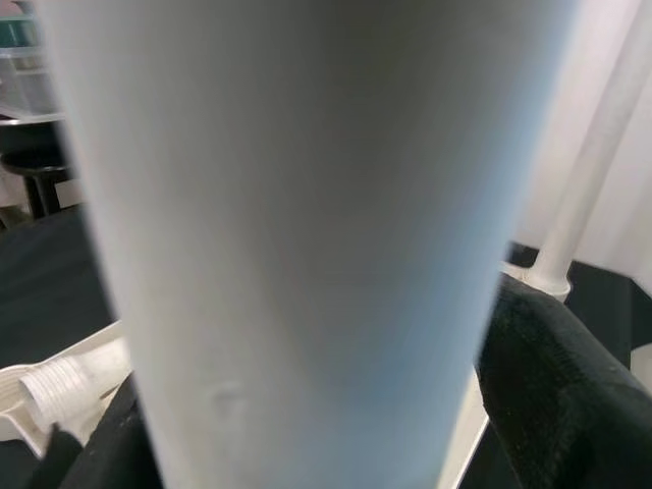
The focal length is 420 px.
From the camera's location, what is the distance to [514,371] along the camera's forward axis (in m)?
0.070

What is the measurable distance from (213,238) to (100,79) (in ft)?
0.079

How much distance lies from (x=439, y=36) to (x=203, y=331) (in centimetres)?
5.1

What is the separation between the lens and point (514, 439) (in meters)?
0.071

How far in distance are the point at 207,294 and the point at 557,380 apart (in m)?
0.053

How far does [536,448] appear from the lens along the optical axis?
0.216ft

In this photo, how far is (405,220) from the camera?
5.5 cm

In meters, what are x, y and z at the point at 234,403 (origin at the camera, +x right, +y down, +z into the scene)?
(-0.015, 0.025, 0.066)

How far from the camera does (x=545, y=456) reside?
6.4 centimetres

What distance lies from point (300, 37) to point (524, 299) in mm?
57

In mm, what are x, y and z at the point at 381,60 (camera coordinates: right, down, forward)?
(6, -21, 47)

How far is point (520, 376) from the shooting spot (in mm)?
69

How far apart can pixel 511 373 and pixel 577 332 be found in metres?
0.013

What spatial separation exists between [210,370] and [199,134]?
0.036 m

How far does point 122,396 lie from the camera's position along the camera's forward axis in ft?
0.236

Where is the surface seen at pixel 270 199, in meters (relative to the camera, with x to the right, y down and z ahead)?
(-0.008, -0.006, 0.052)

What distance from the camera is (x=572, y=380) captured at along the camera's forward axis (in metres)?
0.061

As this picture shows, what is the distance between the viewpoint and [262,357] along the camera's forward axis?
6.2 centimetres
